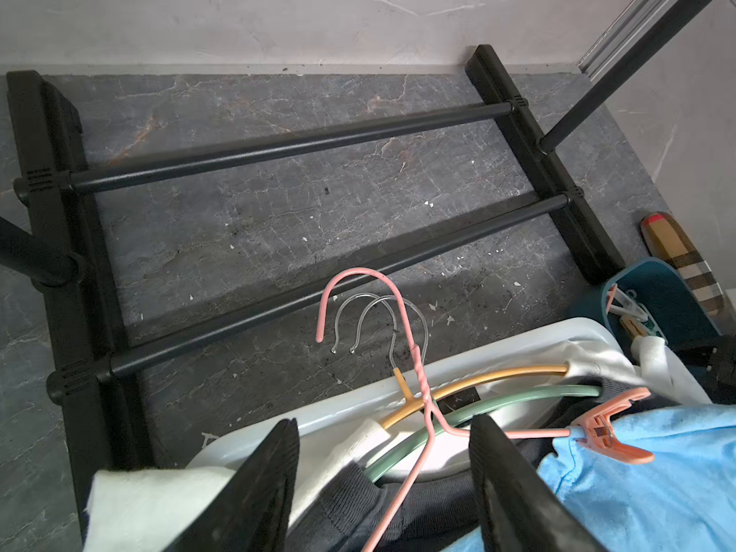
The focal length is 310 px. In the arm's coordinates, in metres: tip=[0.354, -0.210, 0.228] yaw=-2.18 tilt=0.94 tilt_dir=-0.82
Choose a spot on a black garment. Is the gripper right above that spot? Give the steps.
Black garment: at (436, 516)
Going straight down, the gripper lands at: (339, 429)
Offset right in the image ~ 0.063 m
Offset up in the image ~ -0.044 m
Image right, in the arm's axes = (cos(yaw), sin(yaw)) = (cos(-2.18), sin(-2.18)) = (-0.572, -0.820)
Image up, in the arm's axes = (-sin(yaw), cos(yaw)) = (0.820, -0.572)
Move = offset right * image right + offset up * image up = 0.063 * (-0.572, -0.820) + (-0.044) * (0.820, -0.572) = (-0.072, -0.026) m
New position = tip + move = (0.354, -0.210) + (-0.072, -0.026) = (0.282, -0.236) m
Distance to move = sqrt((-0.072)**2 + (-0.026)**2) = 0.077 m
Lined up (within 0.02 m)? 0.077 >= 0.02, so no
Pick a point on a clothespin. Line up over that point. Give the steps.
Clothespin: at (601, 439)
Going straight down, the gripper lands at: (339, 429)
Offset right in the image ~ 0.157 m
Offset up in the image ~ -0.006 m
Image right, in the arm's axes = (cos(yaw), sin(yaw)) = (cos(-2.18), sin(-2.18)) = (-0.572, -0.820)
Image up, in the arm's axes = (-sin(yaw), cos(yaw)) = (0.820, -0.572)
Move = offset right * image right + offset up * image up = 0.157 * (-0.572, -0.820) + (-0.006) * (0.820, -0.572) = (-0.095, -0.125) m
New position = tip + move = (0.354, -0.210) + (-0.095, -0.125) = (0.259, -0.335) m
Distance to move = sqrt((-0.095)**2 + (-0.125)**2) = 0.157 m
Lined up to begin with (within 0.02 m)? 0.157 >= 0.02, so no
